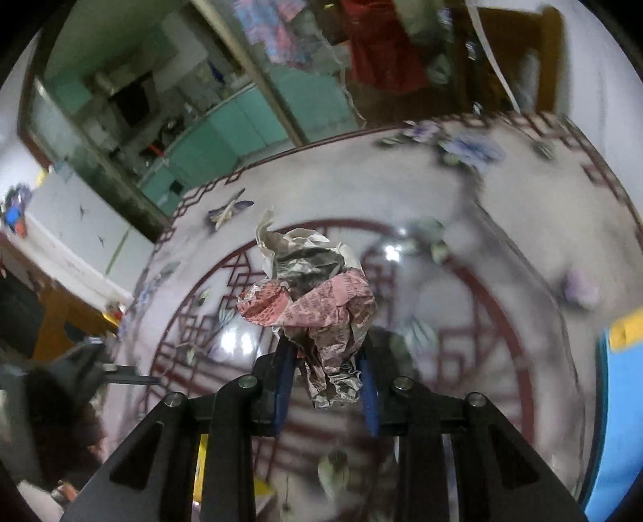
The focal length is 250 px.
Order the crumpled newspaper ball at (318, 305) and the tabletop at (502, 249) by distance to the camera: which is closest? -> The crumpled newspaper ball.
